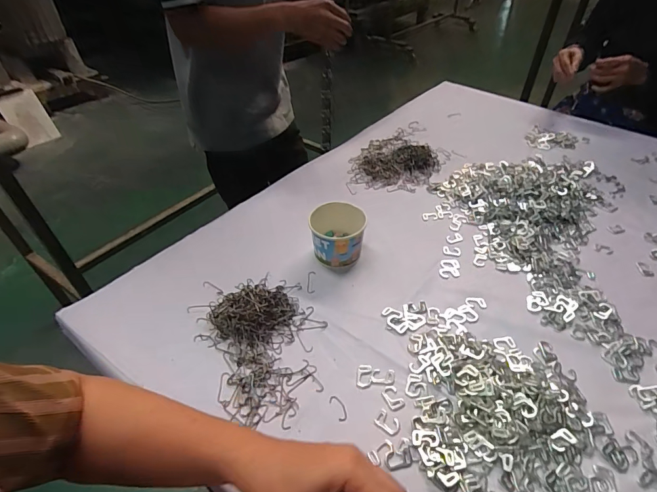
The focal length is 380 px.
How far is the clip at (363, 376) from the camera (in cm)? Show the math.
Edge pixels: (365, 364), (363, 388)
Physical size ~ 3.1 cm
Size in pixels = sqrt((365 - 363)**2 + (388 - 364)**2) = 24 px
Depth = focal length * physical size / size in pixels = 380 * 3.1 / 24 = 49.1 cm
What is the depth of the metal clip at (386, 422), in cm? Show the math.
Edge pixels: (377, 415), (399, 431)
Physical size ~ 3.2 cm
Size in pixels = sqrt((399 - 377)**2 + (431 - 415)**2) = 27 px
Depth = focal length * physical size / size in pixels = 380 * 3.2 / 27 = 45.0 cm
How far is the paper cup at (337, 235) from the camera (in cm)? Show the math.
Edge pixels: (336, 201), (336, 268)
Physical size ~ 11.4 cm
Size in pixels = 268 - 201 = 67 px
Depth = focal length * physical size / size in pixels = 380 * 11.4 / 67 = 64.7 cm
